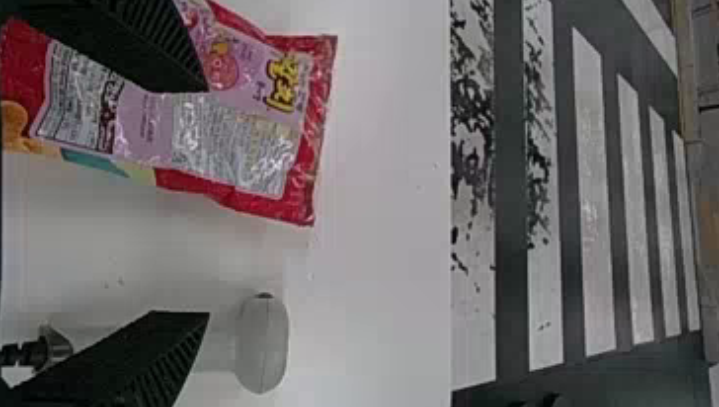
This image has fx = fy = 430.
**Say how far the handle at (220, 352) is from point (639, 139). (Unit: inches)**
Around 177.1 inches, point to point.

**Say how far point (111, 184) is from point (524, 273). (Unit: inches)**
Around 86.5 inches, point to point.

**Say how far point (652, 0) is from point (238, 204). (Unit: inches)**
Around 240.4 inches, point to point.

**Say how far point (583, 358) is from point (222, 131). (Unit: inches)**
Around 114.4 inches, point to point.

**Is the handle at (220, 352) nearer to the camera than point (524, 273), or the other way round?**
the handle at (220, 352)

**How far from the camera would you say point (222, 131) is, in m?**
0.317 meters, roughly.

